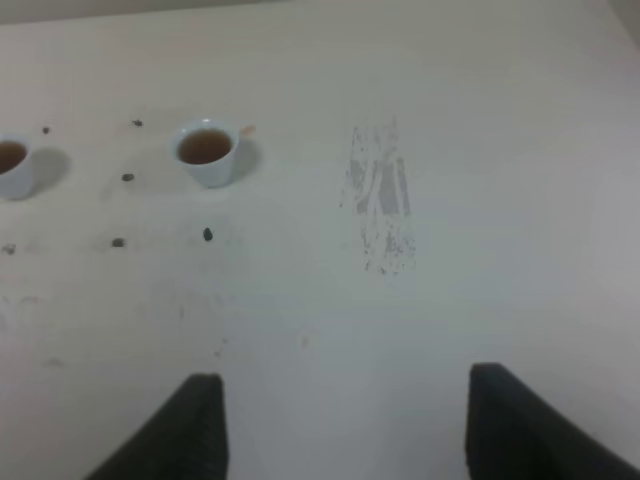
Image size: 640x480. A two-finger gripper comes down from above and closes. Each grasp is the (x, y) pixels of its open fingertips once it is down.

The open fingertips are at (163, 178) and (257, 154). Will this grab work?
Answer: Yes

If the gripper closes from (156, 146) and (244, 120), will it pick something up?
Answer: No

